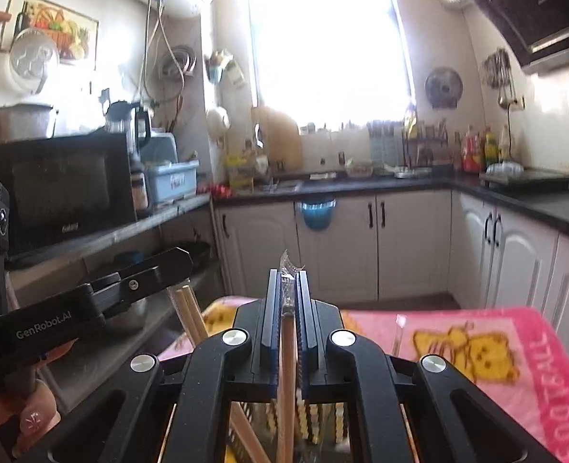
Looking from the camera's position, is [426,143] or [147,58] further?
[426,143]

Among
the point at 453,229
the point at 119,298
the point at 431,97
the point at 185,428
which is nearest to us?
the point at 185,428

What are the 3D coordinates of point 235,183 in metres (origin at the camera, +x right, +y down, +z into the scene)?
(-0.327, -0.316, 1.924)

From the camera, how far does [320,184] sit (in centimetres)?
161.5

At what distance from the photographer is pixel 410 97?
70.02 inches

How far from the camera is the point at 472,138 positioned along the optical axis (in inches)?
55.56

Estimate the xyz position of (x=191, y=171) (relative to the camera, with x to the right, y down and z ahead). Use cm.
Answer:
(-46.7, -29.6, 140.9)

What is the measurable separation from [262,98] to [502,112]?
168.1 cm

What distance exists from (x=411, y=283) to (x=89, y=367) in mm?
1526

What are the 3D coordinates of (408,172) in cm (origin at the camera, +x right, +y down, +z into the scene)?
(71.6, -33.4, 157.0)

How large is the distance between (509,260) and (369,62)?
64.52 inches

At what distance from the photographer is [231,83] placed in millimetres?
1870

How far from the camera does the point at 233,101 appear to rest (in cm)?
190.1

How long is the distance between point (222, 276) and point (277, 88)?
53.11 inches

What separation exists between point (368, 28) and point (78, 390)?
2535mm

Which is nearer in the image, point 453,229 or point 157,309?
point 157,309

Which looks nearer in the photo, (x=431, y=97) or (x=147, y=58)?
(x=147, y=58)

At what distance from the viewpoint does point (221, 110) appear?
1.76m

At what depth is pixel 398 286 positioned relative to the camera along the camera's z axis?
1.52m

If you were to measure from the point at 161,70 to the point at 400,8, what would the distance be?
173.8cm

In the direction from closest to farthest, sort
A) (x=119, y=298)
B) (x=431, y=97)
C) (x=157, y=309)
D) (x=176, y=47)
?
(x=119, y=298), (x=157, y=309), (x=176, y=47), (x=431, y=97)

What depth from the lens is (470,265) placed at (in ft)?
3.88

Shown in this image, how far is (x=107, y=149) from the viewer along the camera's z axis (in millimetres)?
646
